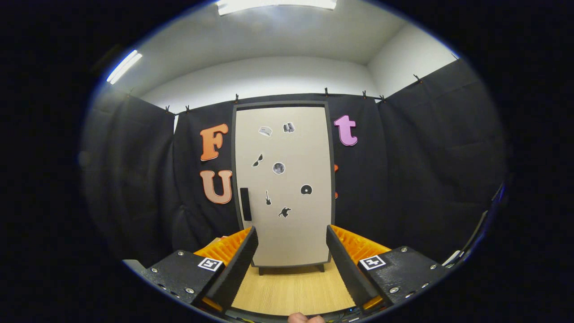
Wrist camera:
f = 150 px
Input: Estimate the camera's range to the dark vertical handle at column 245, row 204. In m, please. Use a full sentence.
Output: In camera coordinates, the dark vertical handle at column 245, row 204 has a depth of 0.473 m.
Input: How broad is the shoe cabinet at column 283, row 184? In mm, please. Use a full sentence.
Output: Edge to edge, the shoe cabinet at column 283, row 184 spans 369 mm.
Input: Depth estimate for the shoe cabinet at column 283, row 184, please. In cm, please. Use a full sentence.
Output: The shoe cabinet at column 283, row 184 appears at a camera distance of 50.0 cm.
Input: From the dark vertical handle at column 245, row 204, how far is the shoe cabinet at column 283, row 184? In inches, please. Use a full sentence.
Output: The shoe cabinet at column 283, row 184 lies at a distance from the dark vertical handle at column 245, row 204 of about 6.1 in.
